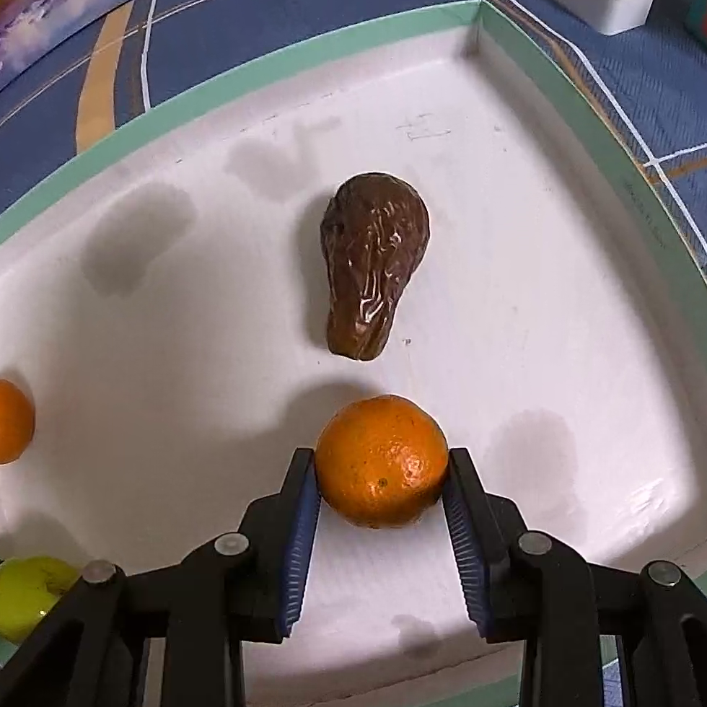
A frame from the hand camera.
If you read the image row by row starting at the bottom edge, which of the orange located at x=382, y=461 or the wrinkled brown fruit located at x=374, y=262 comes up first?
the orange

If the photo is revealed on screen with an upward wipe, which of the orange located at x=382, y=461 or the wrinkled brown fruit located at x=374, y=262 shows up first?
the orange

